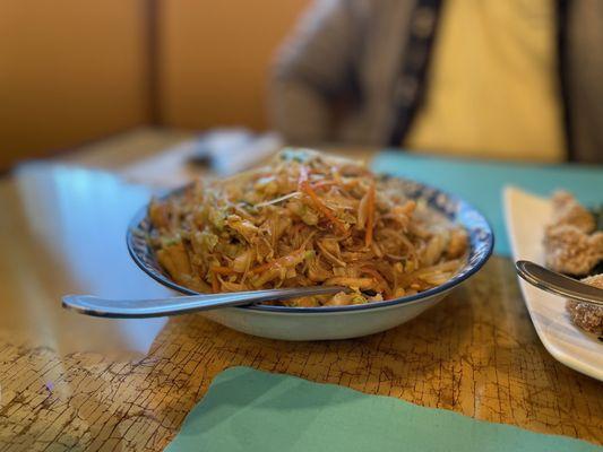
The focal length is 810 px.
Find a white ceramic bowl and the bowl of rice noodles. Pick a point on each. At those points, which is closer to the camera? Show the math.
White ceramic bowl: pixel (337, 315), depth ≈ 40.9 cm
Bowl of rice noodles: pixel (313, 244), depth ≈ 46.7 cm
Comparison: 40.9 < 46.7
Closer: white ceramic bowl
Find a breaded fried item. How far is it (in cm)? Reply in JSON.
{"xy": [571, 213], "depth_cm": 54.3}
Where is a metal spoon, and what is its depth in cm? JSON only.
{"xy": [184, 302], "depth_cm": 41.2}
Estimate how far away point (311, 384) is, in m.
0.42
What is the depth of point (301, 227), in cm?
47.1
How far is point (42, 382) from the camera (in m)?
0.43
